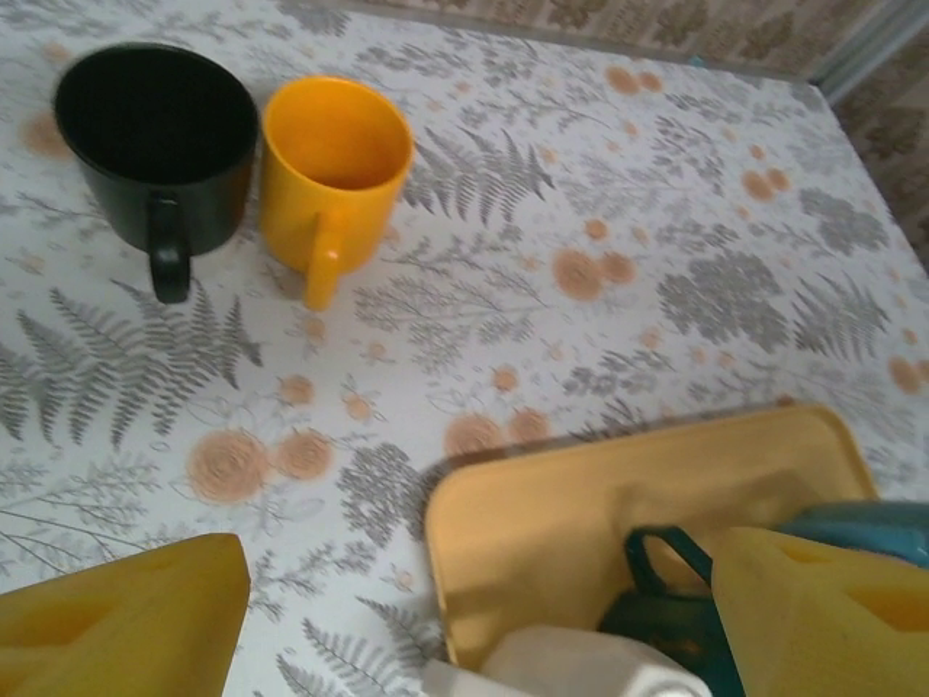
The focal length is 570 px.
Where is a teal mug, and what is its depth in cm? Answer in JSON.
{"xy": [682, 625], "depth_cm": 28.2}
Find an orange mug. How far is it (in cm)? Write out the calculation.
Position in the image: (340, 148)
Edge pixels: (286, 263), (359, 85)
Apparent size = sqrt((359 - 286)^2 + (263 - 85)^2) = 192 px
Actual size ≈ 11.3 cm
Depth = focal length * actual size / apparent size = 570 * 11.3 / 192 = 33.5 cm
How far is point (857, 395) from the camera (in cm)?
51.6
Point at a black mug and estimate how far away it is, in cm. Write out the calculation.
Position in the image: (156, 119)
Edge pixels: (98, 199), (256, 110)
Apparent size = sqrt((256 - 98)^2 + (199 - 110)^2) = 181 px
Actual size ≈ 8.7 cm
Depth = focal length * actual size / apparent size = 570 * 8.7 / 181 = 27.4 cm
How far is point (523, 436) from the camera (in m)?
0.379
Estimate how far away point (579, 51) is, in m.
0.582
